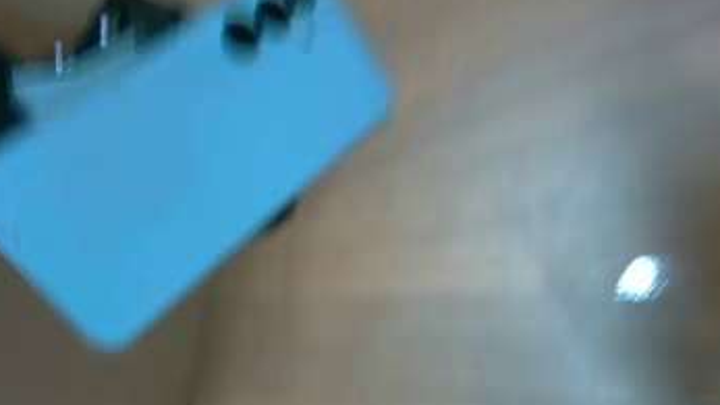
Which one is farther, camera-wise: the spot at (23, 144) or the spot at (602, 312)?
The spot at (602, 312) is farther.
Which one is farther, camera-wise: the spot at (158, 295) or the spot at (413, 358)?
The spot at (413, 358) is farther.
Which one is farther, camera-wise: the spot at (550, 302) or the spot at (144, 117)?
The spot at (550, 302) is farther.
Find the depth of the spot at (476, 200).
Estimated at 53.2 cm.
